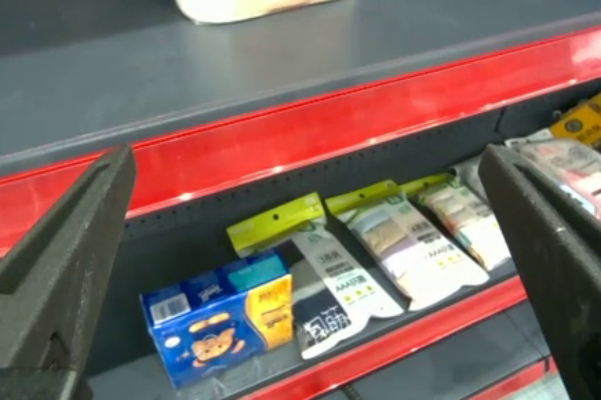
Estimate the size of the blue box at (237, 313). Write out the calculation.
Real size ≈ 15.7 cm
Endpoints: (155, 343), (290, 294)
Size in pixels = √((290 − 155)² + (343 − 294)²) = 144 px
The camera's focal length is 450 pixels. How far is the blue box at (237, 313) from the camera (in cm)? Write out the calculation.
Depth = focal length × real size ÷ size in pixels = 450 × 15.7 ÷ 144 = 49.1 cm
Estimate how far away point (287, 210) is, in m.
0.722
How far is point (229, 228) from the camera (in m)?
0.717
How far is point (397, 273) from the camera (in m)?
0.648
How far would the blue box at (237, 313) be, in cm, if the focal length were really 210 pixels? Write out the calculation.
Depth = focal length × real size ÷ size in pixels = 210 × 15.7 ÷ 144 = 22.9 cm
